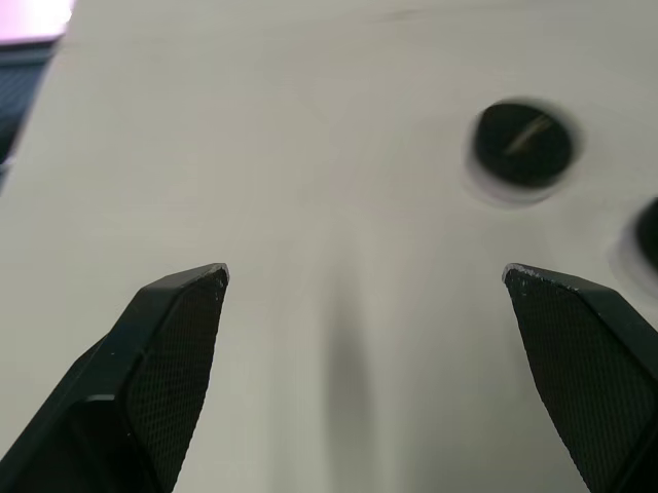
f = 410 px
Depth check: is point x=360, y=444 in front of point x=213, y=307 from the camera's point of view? No.
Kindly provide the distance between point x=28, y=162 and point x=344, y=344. 0.232 metres.
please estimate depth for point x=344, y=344 0.172 metres.
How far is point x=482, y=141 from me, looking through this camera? 0.206 metres.
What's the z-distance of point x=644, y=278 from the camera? 0.172 metres.
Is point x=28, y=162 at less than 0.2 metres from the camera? No.
